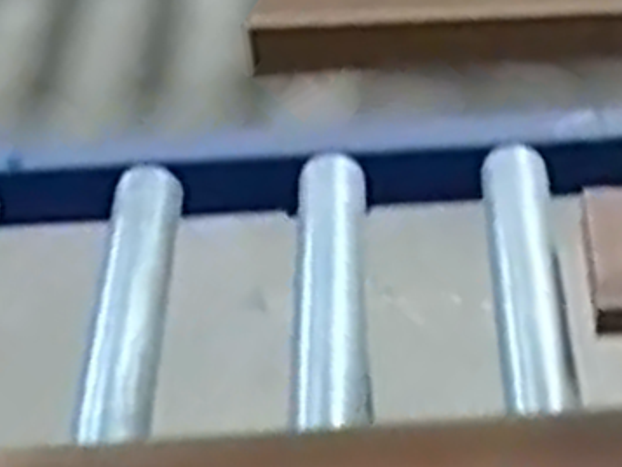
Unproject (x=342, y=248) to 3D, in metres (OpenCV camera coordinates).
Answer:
(0.028, 0.012, 1.177)

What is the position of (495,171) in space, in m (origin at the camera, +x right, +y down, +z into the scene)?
(0.167, -0.056, 1.213)

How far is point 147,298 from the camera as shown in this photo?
122.2 centimetres

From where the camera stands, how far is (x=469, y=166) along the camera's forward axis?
4.208ft

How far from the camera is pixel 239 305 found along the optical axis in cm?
211.9

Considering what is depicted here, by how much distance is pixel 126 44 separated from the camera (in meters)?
2.545

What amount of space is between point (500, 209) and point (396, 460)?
12.54 inches

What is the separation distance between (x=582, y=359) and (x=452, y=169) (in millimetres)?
280

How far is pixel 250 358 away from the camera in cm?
214.3

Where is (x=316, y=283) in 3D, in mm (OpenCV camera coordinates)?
(6, 40, 1132)

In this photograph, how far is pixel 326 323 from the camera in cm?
112.2

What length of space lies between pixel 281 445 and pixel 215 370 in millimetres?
1189

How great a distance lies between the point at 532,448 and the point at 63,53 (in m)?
1.775

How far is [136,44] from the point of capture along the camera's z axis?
2558 mm

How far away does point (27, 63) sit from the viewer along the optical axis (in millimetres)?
2511

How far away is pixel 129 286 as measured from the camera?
1.223m

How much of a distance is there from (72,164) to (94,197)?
51 mm
